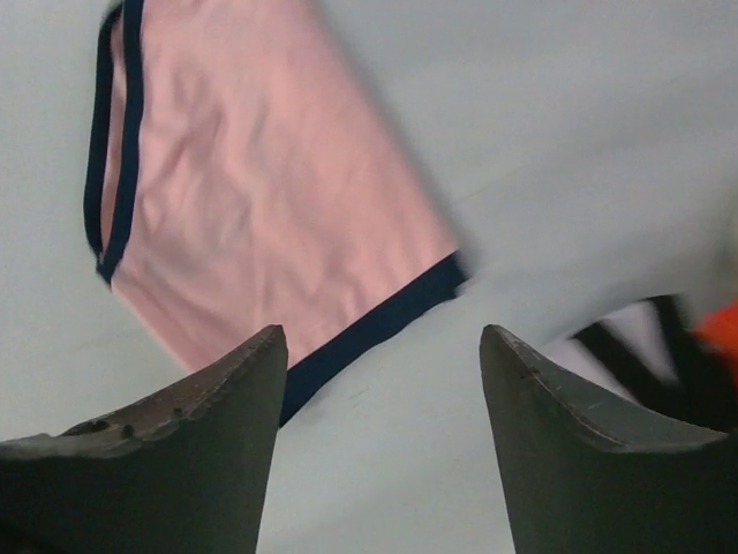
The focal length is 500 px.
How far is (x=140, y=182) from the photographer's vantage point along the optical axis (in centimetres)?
24.5

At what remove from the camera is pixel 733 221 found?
0.941 feet

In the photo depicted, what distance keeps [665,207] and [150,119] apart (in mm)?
285

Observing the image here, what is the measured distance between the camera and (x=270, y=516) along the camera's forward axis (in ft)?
0.808

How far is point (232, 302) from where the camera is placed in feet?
0.817

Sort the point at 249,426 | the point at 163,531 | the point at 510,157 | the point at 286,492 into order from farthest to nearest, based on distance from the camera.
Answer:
the point at 510,157 → the point at 286,492 → the point at 249,426 → the point at 163,531

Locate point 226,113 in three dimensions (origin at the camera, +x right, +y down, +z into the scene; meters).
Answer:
(-0.072, -0.082, 0.252)

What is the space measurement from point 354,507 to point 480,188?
179 mm

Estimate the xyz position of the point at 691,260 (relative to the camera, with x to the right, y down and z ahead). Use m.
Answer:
(0.189, -0.010, 0.282)

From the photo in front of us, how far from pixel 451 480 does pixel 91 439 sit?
8.86 inches

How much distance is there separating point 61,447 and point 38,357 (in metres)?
0.224

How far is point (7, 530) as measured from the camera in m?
0.046

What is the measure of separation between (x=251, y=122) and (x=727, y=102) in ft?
0.915

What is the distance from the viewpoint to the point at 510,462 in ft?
0.372

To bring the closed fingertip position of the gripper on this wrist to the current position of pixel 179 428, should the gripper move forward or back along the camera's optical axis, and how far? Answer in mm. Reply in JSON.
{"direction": "back", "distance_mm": 74}

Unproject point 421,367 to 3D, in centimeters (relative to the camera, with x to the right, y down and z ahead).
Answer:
(2.8, 4.7, 25.9)

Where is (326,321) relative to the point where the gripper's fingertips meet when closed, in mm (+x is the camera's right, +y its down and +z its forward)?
(-26, 5, 105)

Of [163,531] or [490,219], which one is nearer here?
[163,531]

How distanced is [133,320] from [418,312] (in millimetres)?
141

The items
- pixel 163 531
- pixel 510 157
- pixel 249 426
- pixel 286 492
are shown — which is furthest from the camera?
pixel 510 157

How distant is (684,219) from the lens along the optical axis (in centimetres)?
28.3

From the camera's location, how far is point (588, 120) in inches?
10.93

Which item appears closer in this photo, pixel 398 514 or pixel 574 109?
pixel 398 514

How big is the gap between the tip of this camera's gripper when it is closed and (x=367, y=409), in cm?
11.7

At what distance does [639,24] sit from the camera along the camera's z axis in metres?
0.285

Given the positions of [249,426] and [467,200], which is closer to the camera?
[249,426]

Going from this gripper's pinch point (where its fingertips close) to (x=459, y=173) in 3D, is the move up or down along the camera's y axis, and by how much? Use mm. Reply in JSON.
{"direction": "up", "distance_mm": 73}
